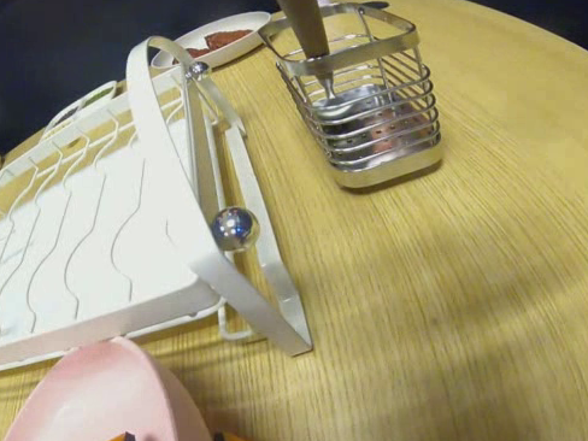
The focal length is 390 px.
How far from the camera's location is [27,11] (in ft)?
1.789

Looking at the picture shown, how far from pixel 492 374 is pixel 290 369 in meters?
0.092

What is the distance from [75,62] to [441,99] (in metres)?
0.704

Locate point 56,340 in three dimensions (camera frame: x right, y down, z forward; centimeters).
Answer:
(-10.6, 6.1, 14.7)

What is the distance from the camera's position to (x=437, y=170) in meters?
0.224

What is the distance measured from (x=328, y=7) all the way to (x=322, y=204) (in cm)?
14.9

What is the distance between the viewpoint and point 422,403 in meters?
0.140

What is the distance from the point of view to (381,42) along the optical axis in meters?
0.159

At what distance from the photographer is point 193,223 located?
111 mm

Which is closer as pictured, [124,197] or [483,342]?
[483,342]

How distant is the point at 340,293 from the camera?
7.42 inches

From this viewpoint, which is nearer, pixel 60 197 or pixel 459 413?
pixel 459 413

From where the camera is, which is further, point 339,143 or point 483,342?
point 339,143

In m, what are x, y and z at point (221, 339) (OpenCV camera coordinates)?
(-0.035, 0.068, 0.188)

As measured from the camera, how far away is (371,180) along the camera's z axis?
0.222m

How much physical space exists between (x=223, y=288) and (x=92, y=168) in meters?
0.322

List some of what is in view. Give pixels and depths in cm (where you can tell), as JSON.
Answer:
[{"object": "metal wire basket", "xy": [368, 110]}, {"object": "wooden table", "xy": [510, 312], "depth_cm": 15.5}, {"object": "white wire dish rack", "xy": [64, 252]}, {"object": "pink plate", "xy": [99, 422]}, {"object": "spoon", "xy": [301, 11], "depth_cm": 12.7}, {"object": "small white dish", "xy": [221, 37], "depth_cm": 51.7}]

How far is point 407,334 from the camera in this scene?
16.3cm
